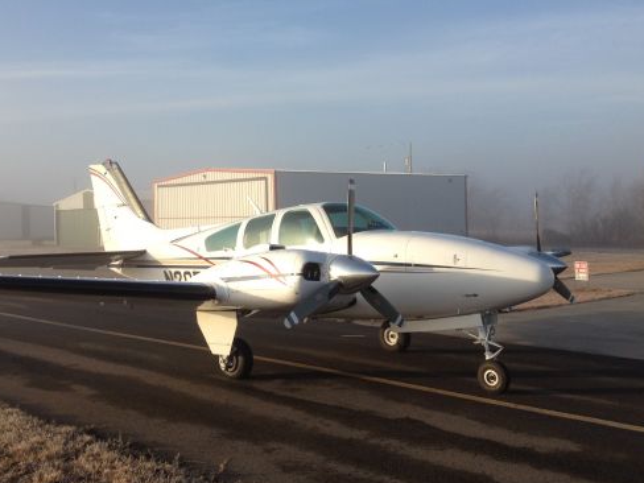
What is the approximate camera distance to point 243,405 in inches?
353

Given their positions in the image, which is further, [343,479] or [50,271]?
[50,271]

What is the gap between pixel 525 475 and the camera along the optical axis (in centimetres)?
629

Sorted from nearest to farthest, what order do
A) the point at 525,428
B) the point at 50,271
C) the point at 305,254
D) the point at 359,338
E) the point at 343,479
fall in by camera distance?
the point at 343,479 < the point at 525,428 < the point at 305,254 < the point at 359,338 < the point at 50,271

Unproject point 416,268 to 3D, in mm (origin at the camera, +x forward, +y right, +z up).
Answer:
(10078, 1367, -391)

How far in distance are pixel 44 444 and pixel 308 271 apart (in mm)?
3814

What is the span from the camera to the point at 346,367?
450 inches

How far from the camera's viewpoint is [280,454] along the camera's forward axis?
6894 millimetres

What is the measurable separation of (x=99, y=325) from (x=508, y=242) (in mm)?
59067

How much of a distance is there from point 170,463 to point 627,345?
9.95 metres

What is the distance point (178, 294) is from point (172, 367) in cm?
254

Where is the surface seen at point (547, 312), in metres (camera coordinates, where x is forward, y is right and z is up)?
(18.18, 5.83, -1.83)

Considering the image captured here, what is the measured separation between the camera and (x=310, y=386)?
10.1 metres

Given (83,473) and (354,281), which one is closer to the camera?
(83,473)

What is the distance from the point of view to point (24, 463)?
645 centimetres

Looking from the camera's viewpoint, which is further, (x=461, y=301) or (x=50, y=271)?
(x=50, y=271)

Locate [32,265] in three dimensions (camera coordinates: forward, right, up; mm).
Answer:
(14023, -5981, -507)

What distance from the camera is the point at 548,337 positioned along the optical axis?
568 inches

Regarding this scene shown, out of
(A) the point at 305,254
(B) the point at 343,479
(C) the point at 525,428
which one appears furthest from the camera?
(A) the point at 305,254

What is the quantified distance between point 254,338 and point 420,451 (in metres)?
7.94

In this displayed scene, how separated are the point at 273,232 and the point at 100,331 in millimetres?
6315

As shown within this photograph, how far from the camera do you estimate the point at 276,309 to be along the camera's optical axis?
31.2 feet

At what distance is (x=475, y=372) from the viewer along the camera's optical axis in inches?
431
